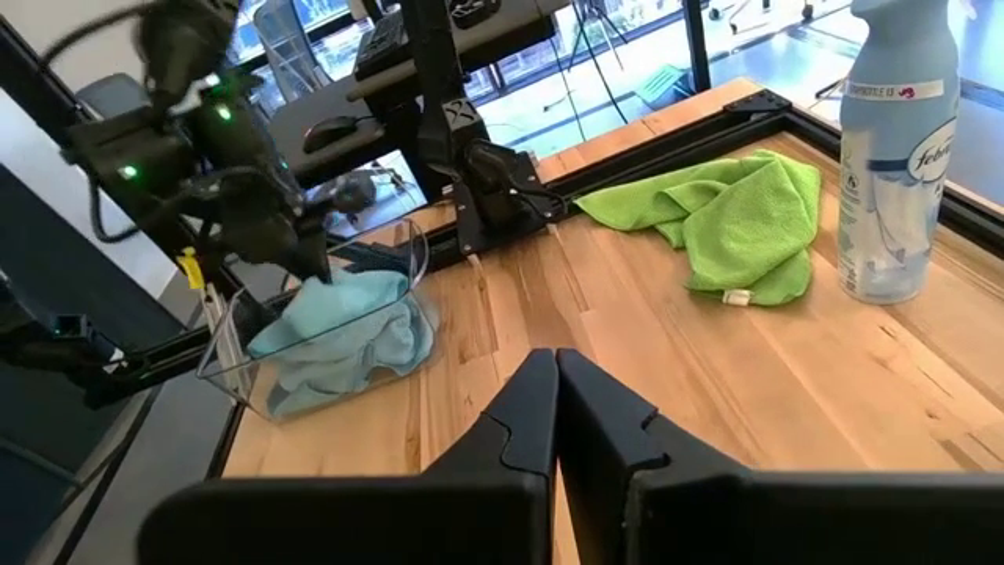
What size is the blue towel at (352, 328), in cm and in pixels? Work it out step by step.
Physical span: about 15.9 cm
Opposite edges: (270, 357), (420, 306)
Span in pixels = sqrt((420 - 270)^2 + (357 - 306)^2) = 158 px
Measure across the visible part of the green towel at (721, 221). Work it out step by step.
Physical span: about 26.6 cm
Opposite edges: (576, 203), (814, 234)
Span in pixels = sqrt((814 - 576)^2 + (234 - 203)^2) = 240 px
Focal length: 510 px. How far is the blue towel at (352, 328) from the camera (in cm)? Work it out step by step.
Depth = focal length * physical span / span in pixels = 510 * 15.9 / 158 = 51.3 cm
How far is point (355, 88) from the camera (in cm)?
97.9
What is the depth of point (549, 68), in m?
3.501
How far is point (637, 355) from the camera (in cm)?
45.1
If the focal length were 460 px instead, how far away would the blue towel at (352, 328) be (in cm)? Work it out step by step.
Depth = focal length * physical span / span in pixels = 460 * 15.9 / 158 = 46.3 cm
